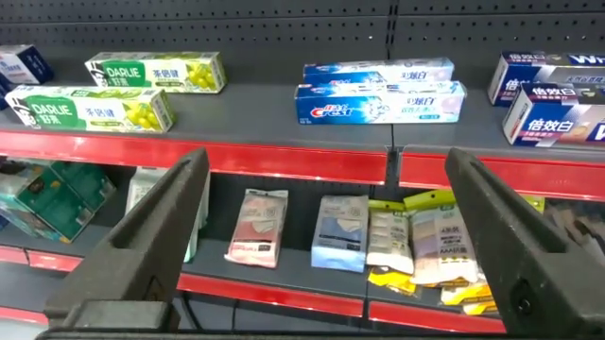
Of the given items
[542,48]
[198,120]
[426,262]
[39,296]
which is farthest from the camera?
[39,296]

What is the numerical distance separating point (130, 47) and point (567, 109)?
2.453 feet

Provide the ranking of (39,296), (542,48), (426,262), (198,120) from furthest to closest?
(39,296)
(426,262)
(542,48)
(198,120)

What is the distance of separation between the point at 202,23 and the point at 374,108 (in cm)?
41.2

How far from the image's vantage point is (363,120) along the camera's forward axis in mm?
391

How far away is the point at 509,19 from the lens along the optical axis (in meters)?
0.518

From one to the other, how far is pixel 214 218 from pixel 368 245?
1.333ft

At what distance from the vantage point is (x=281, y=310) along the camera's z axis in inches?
39.67

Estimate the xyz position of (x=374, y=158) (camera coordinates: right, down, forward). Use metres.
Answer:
(0.082, -0.011, 0.357)

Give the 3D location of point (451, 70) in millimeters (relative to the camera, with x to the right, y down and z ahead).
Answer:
(196, -129, 413)

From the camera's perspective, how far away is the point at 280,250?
0.750 m

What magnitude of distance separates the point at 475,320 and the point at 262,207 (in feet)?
1.695

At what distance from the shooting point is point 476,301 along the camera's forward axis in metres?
0.606

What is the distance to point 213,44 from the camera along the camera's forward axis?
62.5cm

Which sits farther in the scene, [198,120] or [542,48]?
[542,48]

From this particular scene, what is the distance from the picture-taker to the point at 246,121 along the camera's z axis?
0.417m

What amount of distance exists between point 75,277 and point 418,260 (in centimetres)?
69.1

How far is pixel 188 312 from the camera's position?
1.022 metres

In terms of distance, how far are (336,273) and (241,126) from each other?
0.439 m

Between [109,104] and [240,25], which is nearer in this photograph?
[109,104]

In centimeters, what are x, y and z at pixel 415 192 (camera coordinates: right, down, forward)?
(28.6, 6.1, 79.3)

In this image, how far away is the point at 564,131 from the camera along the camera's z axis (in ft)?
1.063

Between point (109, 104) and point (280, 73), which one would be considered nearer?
point (109, 104)
